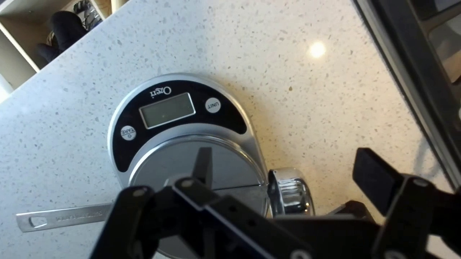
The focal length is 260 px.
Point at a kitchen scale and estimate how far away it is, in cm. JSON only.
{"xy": [198, 130], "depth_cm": 26.5}
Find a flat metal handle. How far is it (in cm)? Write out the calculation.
Position in the image: (68, 217)
Edge pixels: (63, 208), (66, 226)
Apparent size = sqrt((66 - 63)^2 + (226 - 208)^2) = 18 px
True size ≈ 1.8 cm
Depth = focal length * true size / apparent size = 260 * 1.8 / 18 = 26.0 cm
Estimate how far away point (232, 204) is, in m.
0.094
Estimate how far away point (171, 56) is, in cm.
27.2
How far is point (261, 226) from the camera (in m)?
0.083
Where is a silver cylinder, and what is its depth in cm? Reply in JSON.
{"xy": [295, 192], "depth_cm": 20.3}
